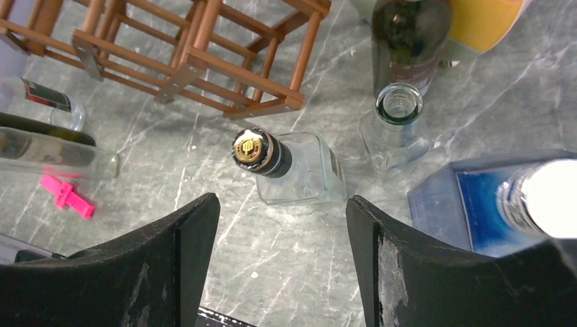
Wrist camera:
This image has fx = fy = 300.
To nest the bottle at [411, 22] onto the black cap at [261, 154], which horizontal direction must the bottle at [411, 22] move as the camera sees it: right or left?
Left
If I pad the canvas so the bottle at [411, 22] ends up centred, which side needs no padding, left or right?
Left
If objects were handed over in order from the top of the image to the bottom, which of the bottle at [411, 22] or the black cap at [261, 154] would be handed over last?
The black cap
